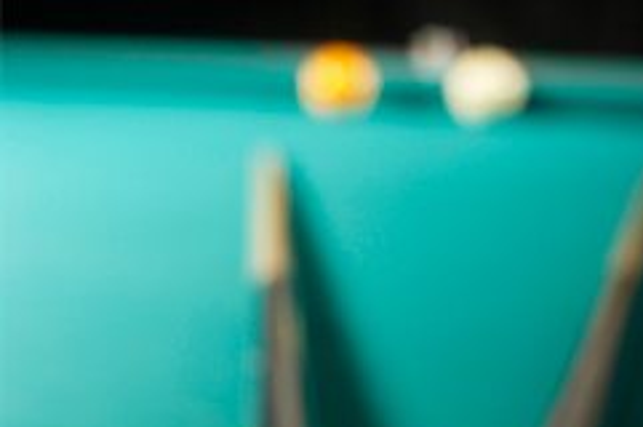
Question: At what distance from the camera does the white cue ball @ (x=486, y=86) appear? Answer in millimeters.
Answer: 1722 mm

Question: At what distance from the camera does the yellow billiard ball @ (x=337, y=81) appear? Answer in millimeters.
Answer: 1787 mm

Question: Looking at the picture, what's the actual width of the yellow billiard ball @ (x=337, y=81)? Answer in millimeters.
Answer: 61 mm

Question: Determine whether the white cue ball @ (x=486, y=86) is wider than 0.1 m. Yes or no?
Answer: no

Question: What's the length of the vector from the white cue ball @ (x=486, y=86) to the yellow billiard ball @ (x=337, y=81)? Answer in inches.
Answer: 4.9 in

